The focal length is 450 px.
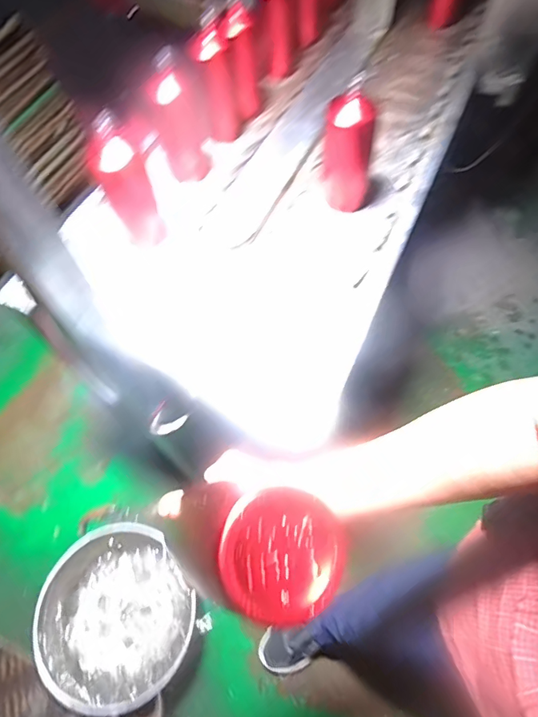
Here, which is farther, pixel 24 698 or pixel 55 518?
pixel 55 518

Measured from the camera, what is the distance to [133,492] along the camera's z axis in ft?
4.117

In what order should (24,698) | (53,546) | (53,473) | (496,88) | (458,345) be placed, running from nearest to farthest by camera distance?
(24,698), (496,88), (53,546), (53,473), (458,345)

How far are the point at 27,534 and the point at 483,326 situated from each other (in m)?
1.434

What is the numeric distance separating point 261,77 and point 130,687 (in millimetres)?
1285

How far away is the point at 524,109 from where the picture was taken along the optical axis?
61.10 inches

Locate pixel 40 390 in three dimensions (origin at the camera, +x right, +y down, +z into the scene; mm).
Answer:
(-707, 98, 1377)

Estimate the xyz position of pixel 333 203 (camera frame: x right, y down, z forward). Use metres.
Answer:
(0.113, -0.271, 0.779)

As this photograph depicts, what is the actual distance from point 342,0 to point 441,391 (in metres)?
1.062

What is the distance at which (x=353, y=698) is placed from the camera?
3.252ft

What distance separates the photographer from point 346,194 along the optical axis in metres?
0.753

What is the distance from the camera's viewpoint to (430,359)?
4.543 ft

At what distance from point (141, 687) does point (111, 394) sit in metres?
0.631

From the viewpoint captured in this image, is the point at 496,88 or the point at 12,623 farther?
the point at 12,623

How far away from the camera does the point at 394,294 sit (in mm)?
1420

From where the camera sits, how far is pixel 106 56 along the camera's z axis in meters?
1.456

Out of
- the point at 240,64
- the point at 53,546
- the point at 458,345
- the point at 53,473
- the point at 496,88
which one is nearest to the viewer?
the point at 240,64

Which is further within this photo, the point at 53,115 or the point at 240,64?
the point at 53,115

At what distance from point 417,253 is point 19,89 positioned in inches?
53.94

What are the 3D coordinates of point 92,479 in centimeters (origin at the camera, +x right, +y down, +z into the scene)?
(-50.5, 34.8, 127.7)

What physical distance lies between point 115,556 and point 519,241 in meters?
1.588

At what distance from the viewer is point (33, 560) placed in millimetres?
1105

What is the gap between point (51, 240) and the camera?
40.6cm
